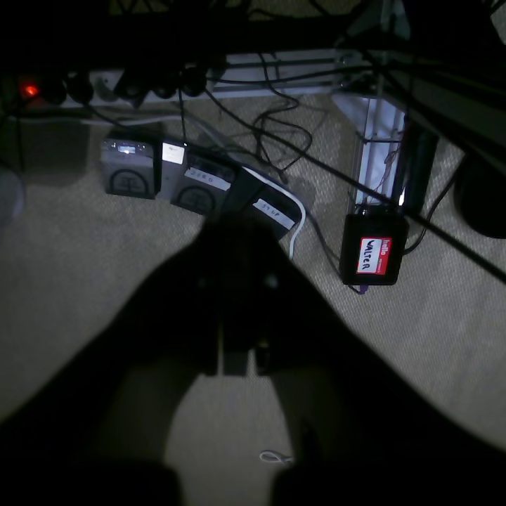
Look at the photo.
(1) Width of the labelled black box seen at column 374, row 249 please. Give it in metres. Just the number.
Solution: 0.104
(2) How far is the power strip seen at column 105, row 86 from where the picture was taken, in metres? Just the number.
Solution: 0.531
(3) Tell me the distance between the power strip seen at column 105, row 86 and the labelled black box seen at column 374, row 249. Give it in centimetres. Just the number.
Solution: 50.1
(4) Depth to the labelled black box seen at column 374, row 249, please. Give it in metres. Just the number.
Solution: 0.670
